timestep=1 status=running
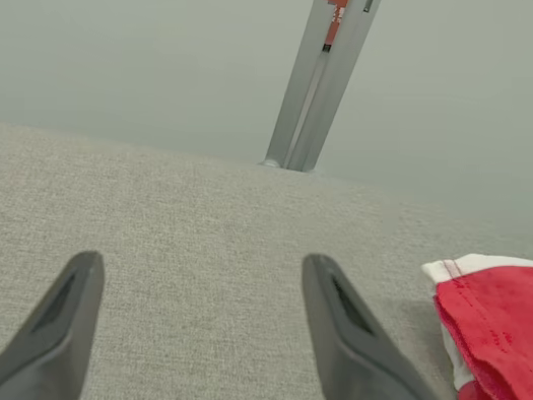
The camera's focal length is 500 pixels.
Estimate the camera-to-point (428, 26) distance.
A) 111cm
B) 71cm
B)
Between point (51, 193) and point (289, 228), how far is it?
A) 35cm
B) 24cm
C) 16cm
C)
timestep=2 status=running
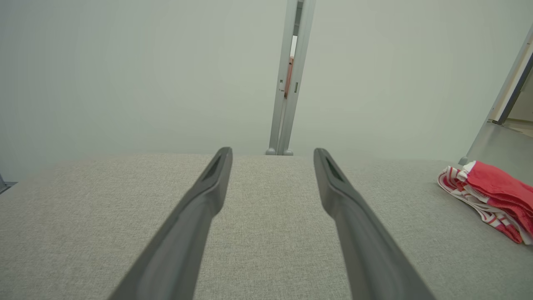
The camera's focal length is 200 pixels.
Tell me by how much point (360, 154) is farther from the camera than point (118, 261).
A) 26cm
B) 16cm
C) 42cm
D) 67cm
D)
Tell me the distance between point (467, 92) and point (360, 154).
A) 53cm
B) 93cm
A)
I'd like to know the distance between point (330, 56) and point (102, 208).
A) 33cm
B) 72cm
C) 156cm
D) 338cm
B)
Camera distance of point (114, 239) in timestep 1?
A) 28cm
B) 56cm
A)
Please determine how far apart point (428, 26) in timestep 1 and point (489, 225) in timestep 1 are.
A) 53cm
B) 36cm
B)
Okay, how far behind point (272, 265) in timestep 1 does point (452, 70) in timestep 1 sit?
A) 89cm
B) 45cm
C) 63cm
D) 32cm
B)
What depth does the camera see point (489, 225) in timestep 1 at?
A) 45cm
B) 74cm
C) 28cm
A)
